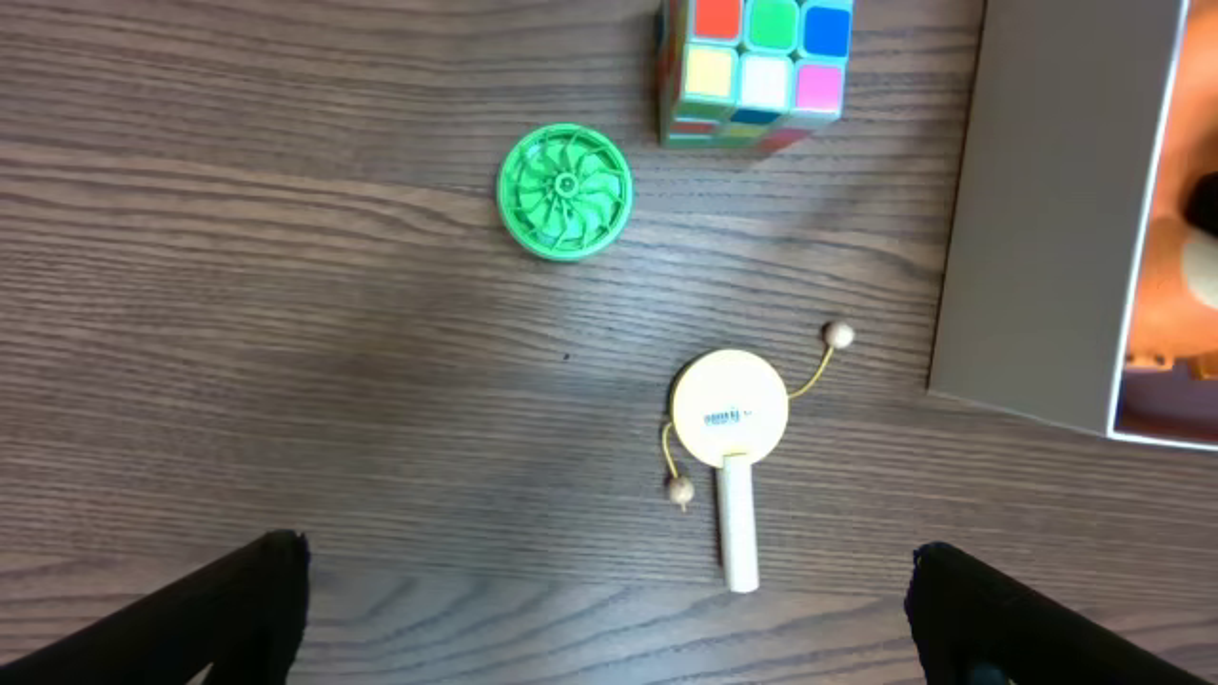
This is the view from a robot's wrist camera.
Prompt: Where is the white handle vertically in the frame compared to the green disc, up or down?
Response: down

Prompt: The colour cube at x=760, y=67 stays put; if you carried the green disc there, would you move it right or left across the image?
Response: right

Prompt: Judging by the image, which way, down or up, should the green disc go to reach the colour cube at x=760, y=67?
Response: up

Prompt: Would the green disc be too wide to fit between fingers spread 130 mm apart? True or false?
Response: false

